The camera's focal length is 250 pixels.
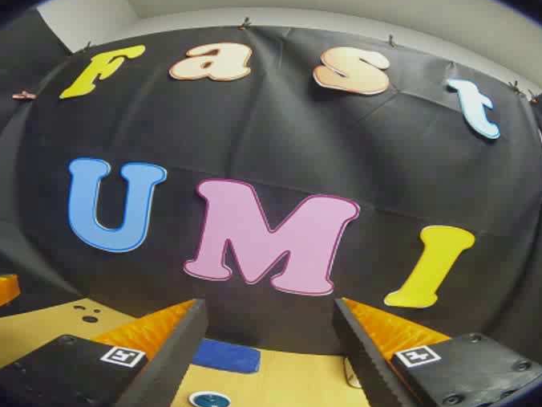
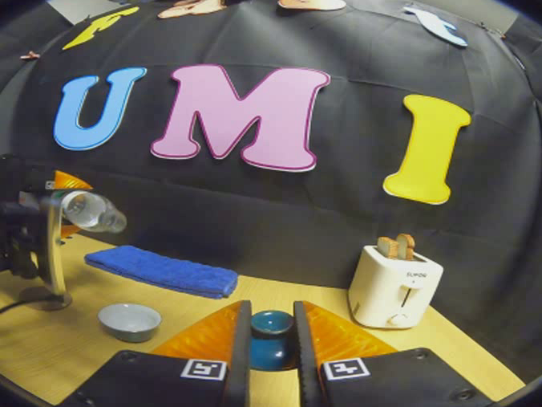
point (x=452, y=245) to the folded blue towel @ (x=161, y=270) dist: 70 cm
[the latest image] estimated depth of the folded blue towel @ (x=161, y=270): 47 cm
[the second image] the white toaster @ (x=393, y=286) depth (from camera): 33 cm
